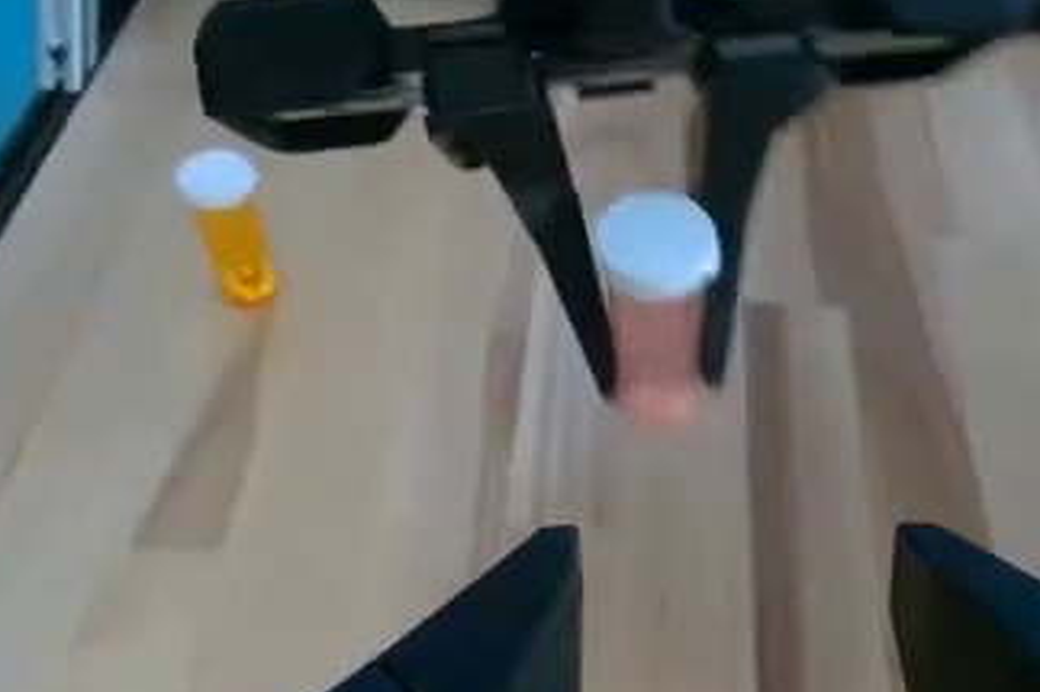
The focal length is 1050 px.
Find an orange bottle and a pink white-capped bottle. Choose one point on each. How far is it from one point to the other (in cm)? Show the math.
Orange bottle: at (217, 178), depth ≈ 38.0 cm
Pink white-capped bottle: at (658, 239), depth ≈ 22.7 cm
Gap across the image ≈ 16.7 cm
Depth gap = 38.0 − 22.7 = 15.3 cm
Straight-line distance = √(gap across the image² + depth gap²) = √(16.7² + 15.3²) = 22.6 cm
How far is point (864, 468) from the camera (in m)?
0.395
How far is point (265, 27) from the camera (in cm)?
21.3
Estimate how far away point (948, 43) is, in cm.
25.3
